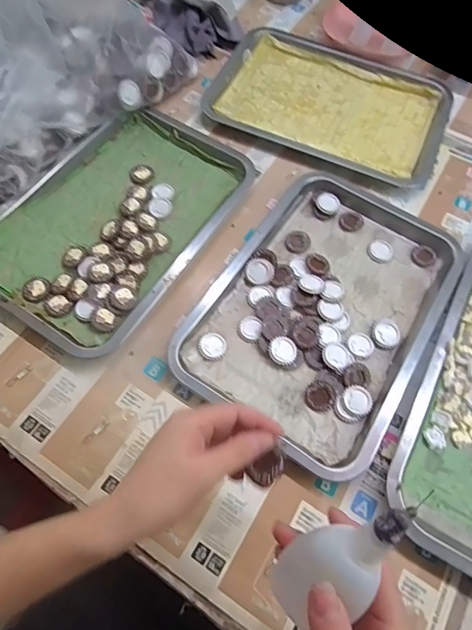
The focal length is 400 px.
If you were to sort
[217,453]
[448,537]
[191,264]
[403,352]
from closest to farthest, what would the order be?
[217,453] → [448,537] → [403,352] → [191,264]

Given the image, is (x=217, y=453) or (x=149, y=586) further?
(x=149, y=586)

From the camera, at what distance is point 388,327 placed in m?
0.42

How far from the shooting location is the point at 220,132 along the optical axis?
53.9cm

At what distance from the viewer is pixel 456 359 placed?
0.39 meters

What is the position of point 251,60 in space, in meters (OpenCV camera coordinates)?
(0.024, -0.380, 0.592)

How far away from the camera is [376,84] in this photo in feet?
1.92

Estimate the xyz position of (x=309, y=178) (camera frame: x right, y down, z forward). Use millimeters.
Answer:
(88, -163, 477)

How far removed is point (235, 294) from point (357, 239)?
6.50 inches

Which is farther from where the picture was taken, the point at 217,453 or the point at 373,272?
the point at 373,272

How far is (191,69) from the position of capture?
553mm

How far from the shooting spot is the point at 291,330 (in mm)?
407

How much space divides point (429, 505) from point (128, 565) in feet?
1.18

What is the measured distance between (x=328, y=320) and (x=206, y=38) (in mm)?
469

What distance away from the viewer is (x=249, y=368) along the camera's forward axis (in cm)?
40.0

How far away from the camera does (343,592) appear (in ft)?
0.65

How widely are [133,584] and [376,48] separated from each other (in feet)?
2.68

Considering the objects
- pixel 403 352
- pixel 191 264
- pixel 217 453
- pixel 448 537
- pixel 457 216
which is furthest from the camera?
pixel 457 216

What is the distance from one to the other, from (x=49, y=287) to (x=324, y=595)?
36.7 cm

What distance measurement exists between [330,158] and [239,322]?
0.867 ft

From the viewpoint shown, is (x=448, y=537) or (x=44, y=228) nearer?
(x=448, y=537)

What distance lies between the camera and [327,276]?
17.40 inches

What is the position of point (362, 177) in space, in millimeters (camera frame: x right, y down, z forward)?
(164, -179, 517)
